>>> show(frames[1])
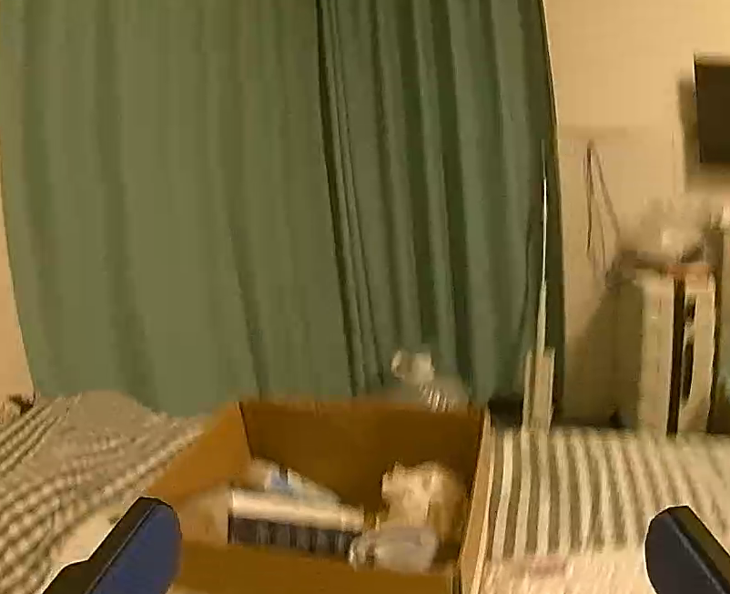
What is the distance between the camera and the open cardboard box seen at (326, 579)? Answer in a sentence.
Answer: The open cardboard box seen at (326, 579) has a depth from the camera of 27 centimetres.
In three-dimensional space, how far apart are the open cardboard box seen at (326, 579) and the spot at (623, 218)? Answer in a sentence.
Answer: distance from the open cardboard box seen at (326, 579) to the spot at (623, 218) is roughly 204 centimetres
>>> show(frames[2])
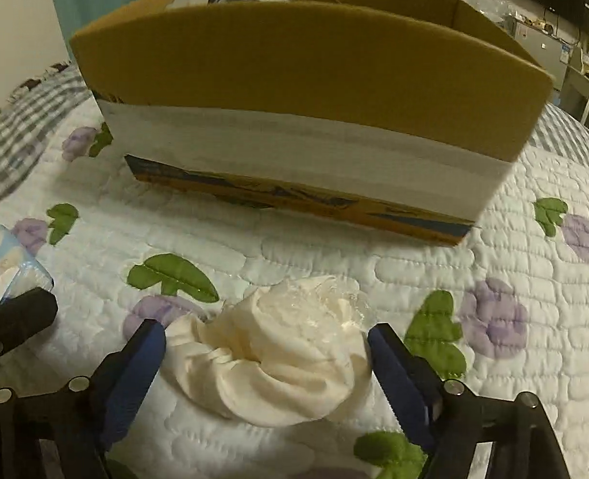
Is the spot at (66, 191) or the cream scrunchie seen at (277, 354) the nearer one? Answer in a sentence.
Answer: Comparing the spot at (66, 191) and the cream scrunchie seen at (277, 354), the smaller distance from the camera belongs to the cream scrunchie seen at (277, 354).
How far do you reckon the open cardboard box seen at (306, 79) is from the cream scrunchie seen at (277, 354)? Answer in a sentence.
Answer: The real-world distance between the open cardboard box seen at (306, 79) and the cream scrunchie seen at (277, 354) is approximately 9 centimetres.
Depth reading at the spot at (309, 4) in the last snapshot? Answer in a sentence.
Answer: The camera sees the spot at (309, 4) in the last snapshot at a depth of 7 centimetres.
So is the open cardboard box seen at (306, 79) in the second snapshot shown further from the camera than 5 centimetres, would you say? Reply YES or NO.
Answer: YES
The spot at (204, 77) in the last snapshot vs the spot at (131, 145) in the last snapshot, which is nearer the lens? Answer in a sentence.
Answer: Comparing the spot at (204, 77) in the last snapshot with the spot at (131, 145) in the last snapshot, the nearer to the camera is the spot at (204, 77) in the last snapshot.
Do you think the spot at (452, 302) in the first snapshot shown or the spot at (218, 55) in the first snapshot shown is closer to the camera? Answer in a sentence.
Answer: From the camera's viewpoint, the closer of the spot at (452, 302) in the first snapshot shown and the spot at (218, 55) in the first snapshot shown is the spot at (218, 55) in the first snapshot shown.
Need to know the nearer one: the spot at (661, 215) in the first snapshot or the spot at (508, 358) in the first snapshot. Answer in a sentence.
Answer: In the depth comparison of the spot at (661, 215) in the first snapshot and the spot at (508, 358) in the first snapshot, the closer one is the spot at (661, 215) in the first snapshot.
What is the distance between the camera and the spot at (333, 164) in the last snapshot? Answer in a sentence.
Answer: Along the camera's viewing axis, the spot at (333, 164) in the last snapshot is 13 centimetres out.
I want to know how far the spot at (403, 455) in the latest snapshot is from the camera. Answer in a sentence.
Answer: The spot at (403, 455) in the latest snapshot lies at roughly 10 centimetres from the camera.
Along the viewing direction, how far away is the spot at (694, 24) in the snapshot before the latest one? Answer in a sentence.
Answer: The spot at (694, 24) in the snapshot before the latest one lies at roughly 174 centimetres from the camera.
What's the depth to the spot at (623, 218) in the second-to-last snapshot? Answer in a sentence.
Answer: The image puts the spot at (623, 218) in the second-to-last snapshot at a depth of 198 centimetres.
